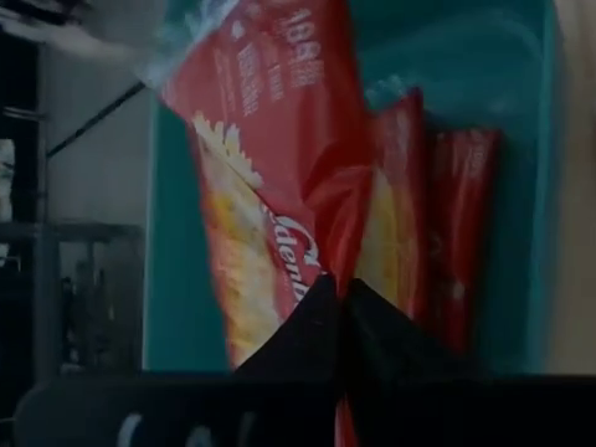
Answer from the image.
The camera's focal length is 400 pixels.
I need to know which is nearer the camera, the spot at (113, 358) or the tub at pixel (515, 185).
tub at pixel (515, 185)
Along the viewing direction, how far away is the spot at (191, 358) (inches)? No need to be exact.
9
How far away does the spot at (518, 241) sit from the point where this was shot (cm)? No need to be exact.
18
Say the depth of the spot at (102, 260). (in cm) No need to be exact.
268
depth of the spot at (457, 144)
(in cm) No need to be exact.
18
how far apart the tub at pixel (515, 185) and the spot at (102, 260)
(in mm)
2869
